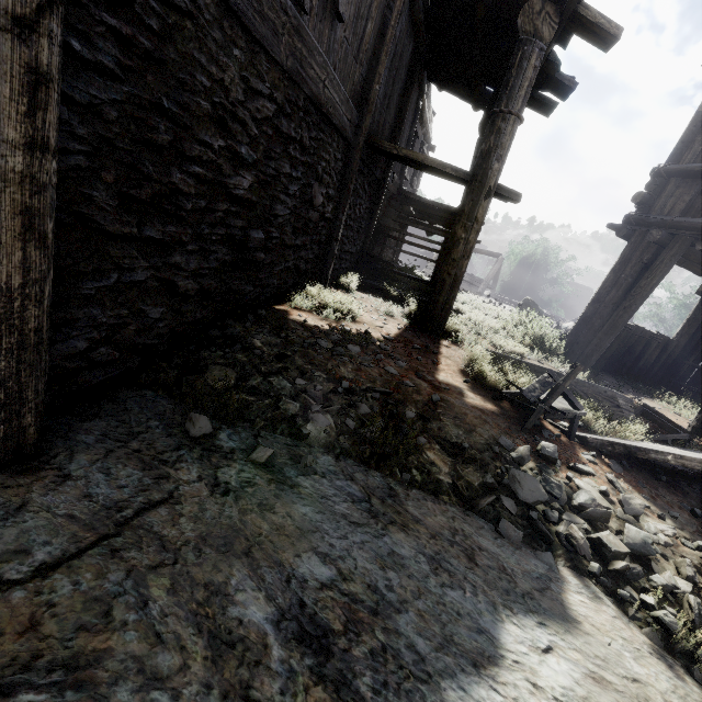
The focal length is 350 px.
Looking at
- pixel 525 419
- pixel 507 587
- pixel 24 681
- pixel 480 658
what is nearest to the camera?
pixel 24 681

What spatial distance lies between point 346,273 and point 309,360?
14.9ft

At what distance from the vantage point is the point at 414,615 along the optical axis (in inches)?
58.6

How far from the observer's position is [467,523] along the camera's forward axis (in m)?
2.25

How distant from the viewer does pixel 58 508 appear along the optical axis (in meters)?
1.42

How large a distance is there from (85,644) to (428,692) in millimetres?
1115

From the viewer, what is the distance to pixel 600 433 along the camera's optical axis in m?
3.71

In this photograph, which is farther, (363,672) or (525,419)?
(525,419)

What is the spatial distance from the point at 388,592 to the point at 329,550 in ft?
1.04

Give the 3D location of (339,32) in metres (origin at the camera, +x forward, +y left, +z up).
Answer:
(3.84, 0.13, 3.49)

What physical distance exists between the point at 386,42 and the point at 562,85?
166 inches

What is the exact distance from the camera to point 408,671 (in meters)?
1.26

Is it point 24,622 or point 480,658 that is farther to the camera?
point 480,658

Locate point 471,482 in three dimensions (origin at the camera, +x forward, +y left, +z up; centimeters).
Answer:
(258, -88, -96)

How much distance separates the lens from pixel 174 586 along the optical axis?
1.26 metres

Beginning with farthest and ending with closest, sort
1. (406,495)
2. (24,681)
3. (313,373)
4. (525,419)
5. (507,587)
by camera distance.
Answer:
(525,419), (313,373), (406,495), (507,587), (24,681)

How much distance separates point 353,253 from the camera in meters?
7.72

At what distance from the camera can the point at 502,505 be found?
2.46m

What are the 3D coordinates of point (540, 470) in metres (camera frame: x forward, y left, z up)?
(2.85, -1.53, -0.96)

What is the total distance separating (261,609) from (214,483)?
719 mm

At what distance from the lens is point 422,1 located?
6152 millimetres

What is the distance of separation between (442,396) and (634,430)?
2.34 metres
